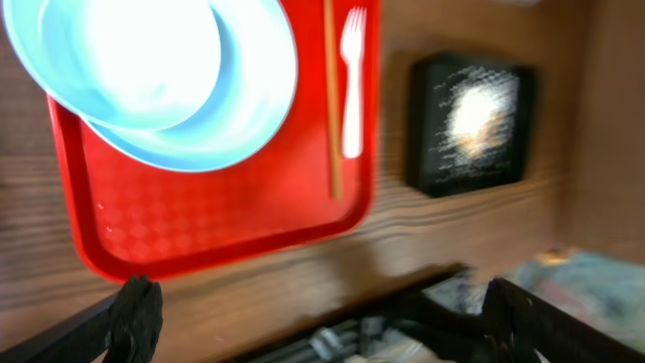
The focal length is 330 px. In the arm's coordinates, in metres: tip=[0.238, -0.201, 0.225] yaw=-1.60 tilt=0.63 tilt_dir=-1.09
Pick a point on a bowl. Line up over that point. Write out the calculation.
Bowl: pixel (141, 50)
Spot straight below the gripper: (180, 181)
Gap right in the picture ~ -0.024 m
Gap up in the picture ~ 0.107 m
Picture right, in the arm's axes = (cos(yaw), sin(yaw)) = (cos(-1.60), sin(-1.60)) = (-0.029, -1.000)
Picture up, in the arm's axes = (-sin(yaw), cos(yaw)) = (1.000, -0.029)
Move = gap right * picture right + gap up * picture up = -0.024 * (-0.029, -1.000) + 0.107 * (1.000, -0.029) = (0.108, 0.021) m
New position = tip + move = (0.238, -0.201) + (0.108, 0.021) = (0.346, -0.180) m
Length of the move = sqrt(0.108**2 + 0.021**2) = 0.110 m
Lined up before moving (within 0.02 m)? 0.110 >= 0.02, so no
